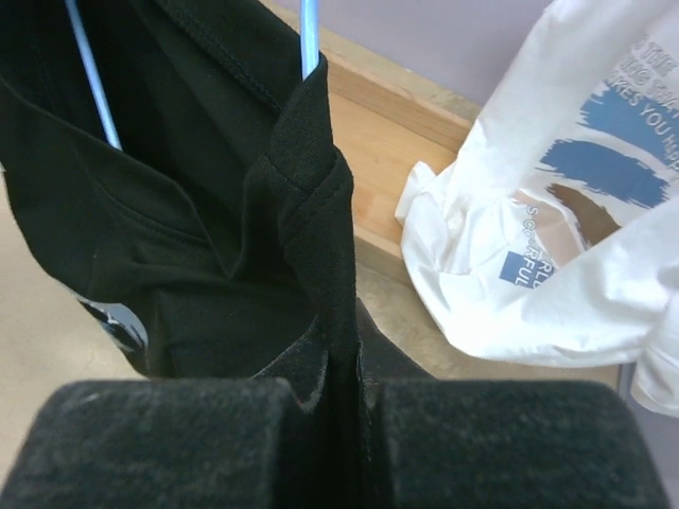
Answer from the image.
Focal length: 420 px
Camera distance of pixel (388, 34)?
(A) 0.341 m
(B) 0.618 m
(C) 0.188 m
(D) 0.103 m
B

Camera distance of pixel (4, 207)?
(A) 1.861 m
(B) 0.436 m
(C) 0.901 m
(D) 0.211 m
B

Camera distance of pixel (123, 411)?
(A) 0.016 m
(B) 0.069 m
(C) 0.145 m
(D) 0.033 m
D

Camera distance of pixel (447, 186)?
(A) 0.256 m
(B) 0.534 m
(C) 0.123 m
B

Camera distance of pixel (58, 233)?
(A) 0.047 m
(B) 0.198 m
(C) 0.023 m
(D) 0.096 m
B

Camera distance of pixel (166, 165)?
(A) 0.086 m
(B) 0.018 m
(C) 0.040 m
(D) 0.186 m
D

